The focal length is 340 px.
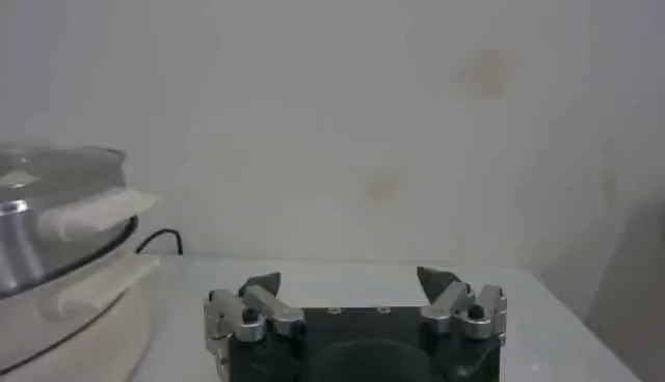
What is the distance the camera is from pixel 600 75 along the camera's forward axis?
509 millimetres

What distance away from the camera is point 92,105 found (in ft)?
1.859

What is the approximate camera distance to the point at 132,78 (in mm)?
552

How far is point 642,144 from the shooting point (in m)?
0.532

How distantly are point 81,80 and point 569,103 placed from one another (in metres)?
0.790

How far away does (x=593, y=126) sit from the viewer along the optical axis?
52.9cm

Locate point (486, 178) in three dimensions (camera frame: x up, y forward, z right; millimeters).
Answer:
(30, 562, 253)

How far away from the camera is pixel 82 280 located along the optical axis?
0.882ft

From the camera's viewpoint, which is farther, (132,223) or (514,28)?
(514,28)

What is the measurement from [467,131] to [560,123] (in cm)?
14.6

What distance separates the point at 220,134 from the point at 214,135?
1.1cm

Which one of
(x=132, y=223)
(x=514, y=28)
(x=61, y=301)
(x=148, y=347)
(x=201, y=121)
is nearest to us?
(x=61, y=301)

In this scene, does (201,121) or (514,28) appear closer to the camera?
(514,28)

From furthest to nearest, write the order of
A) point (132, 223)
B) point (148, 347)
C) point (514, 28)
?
1. point (514, 28)
2. point (148, 347)
3. point (132, 223)

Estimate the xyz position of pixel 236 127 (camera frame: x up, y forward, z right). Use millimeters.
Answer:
(115, 565, -165)

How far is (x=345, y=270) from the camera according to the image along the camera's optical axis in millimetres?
587

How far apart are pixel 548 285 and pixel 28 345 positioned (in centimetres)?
70.9

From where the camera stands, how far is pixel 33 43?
21.44 inches

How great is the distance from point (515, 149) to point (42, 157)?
26.23 inches

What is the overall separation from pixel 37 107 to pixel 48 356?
1.654 ft

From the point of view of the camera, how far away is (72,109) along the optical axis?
0.570 metres

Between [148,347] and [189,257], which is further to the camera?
[189,257]

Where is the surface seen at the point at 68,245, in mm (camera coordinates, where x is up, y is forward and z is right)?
(-39, 261, -209)
